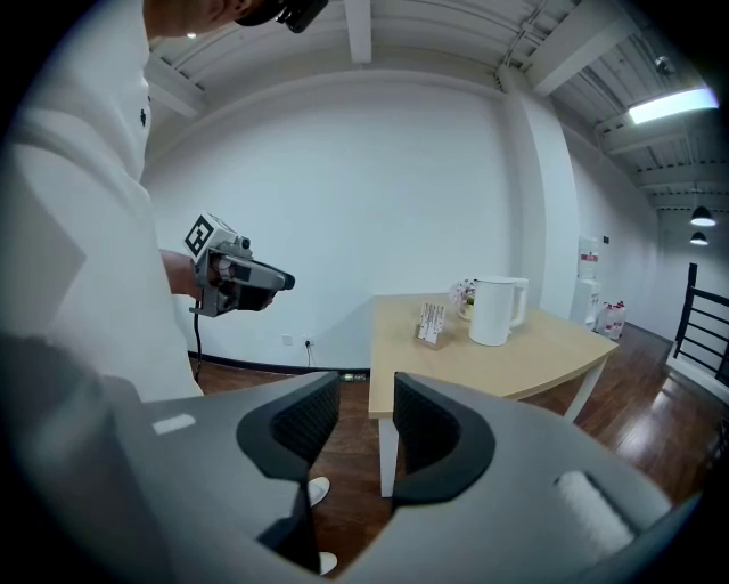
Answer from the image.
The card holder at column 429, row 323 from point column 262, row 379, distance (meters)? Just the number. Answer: 1.64
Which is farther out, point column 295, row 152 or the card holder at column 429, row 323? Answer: point column 295, row 152
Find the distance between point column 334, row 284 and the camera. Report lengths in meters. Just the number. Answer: 1.27
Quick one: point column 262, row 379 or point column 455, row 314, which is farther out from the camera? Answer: point column 262, row 379
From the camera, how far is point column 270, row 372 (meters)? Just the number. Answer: 1.49
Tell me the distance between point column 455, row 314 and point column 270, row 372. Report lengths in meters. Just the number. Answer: 1.71
